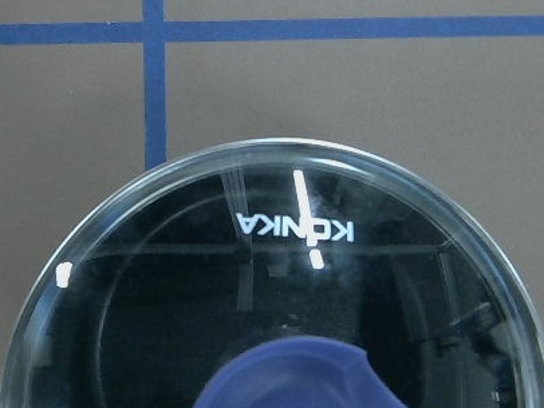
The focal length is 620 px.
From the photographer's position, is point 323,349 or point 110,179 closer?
point 323,349

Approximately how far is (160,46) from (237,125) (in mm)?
53

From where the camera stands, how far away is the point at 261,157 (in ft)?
0.77

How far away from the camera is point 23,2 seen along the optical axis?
0.926 feet

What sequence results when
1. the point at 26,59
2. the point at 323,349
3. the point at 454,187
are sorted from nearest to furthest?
the point at 323,349
the point at 26,59
the point at 454,187

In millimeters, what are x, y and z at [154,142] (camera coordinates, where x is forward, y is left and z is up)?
(287, 55, 29)

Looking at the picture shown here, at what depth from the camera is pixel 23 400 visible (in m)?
0.22

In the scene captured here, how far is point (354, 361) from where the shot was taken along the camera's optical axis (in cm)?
15.5

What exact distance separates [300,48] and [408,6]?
57mm

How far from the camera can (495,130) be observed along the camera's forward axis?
0.30 metres

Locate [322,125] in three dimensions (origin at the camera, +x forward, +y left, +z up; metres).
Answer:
(0.296, -0.024, 0.038)

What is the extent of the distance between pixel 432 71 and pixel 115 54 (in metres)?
0.15

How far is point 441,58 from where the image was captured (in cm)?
30.3

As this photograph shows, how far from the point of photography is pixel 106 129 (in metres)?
0.28

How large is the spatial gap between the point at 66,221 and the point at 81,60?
0.08 metres

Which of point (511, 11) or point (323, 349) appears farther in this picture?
point (511, 11)

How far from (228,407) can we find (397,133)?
18.3 centimetres

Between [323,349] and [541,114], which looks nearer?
[323,349]

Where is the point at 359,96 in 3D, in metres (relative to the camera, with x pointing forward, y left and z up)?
(0.298, -0.042, 0.051)

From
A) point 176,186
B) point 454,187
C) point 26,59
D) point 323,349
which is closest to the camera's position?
point 323,349

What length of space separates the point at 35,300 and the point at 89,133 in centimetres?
9.3

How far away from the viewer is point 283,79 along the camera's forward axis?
294mm

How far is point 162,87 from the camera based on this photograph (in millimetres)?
288
